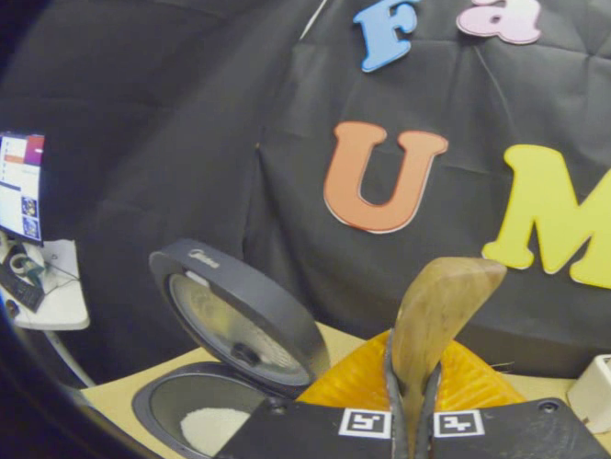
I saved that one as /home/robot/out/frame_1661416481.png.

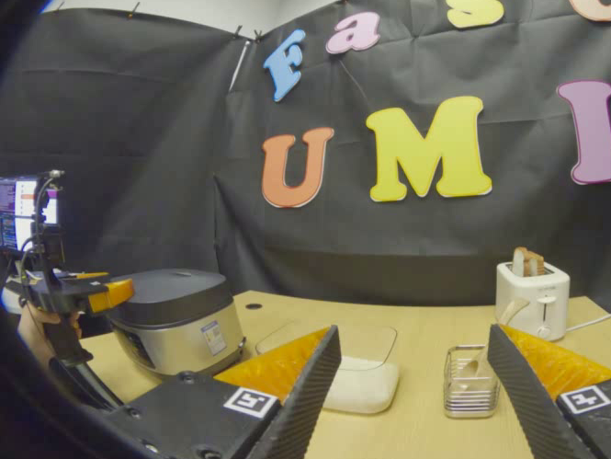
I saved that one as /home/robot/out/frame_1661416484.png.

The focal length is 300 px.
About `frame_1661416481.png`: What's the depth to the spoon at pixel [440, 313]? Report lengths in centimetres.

Seen from the camera, the spoon at pixel [440, 313] lies at a depth of 9.2 cm.

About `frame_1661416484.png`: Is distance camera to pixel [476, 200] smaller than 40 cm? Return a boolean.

False

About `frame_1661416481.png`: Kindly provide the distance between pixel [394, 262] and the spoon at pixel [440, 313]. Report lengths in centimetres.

The distance of pixel [394, 262] from the spoon at pixel [440, 313] is about 65.9 cm.

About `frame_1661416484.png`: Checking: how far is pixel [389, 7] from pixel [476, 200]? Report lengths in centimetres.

The segment joining pixel [389, 7] and pixel [476, 200] has a length of 91.9 cm.

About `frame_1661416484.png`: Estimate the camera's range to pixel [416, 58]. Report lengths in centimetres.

From where the picture was taken, pixel [416, 58] is about 76.8 cm away.

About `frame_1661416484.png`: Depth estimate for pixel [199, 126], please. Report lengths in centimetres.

The picture puts pixel [199, 126] at a depth of 123.9 cm.

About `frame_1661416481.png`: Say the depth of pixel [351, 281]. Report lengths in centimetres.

Seen from the camera, pixel [351, 281] lies at a depth of 80.7 cm.

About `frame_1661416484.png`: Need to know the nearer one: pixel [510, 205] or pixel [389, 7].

Between pixel [510, 205] and pixel [389, 7], the one that comes first in depth is pixel [510, 205].

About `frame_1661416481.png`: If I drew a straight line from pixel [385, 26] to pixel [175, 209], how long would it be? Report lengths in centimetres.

As the crow flies, pixel [385, 26] to pixel [175, 209] is 90.8 cm.

